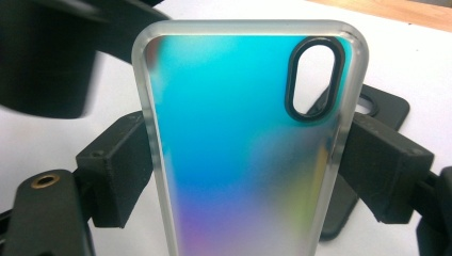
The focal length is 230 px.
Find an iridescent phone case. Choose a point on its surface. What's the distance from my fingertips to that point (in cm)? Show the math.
Where the fingertips would meet: at (243, 141), depth ≈ 11.2 cm
Iridescent phone case: at (240, 155), depth ≈ 8.1 cm
Ahead = object depth - fingertip depth = 8.1 - 11.2 = -3.1 cm
Right of the fingertips ≈ -0.4 cm
Down from the fingertips ≈ 0.3 cm
Distance = sqrt(ahead^2 + right^2 + down^2) = sqrt((-3.1)^2 + (-0.4)^2 + 0.3^2) = 3.1 cm
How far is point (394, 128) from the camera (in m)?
0.210
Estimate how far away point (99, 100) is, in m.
0.313
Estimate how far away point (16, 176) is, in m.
0.257
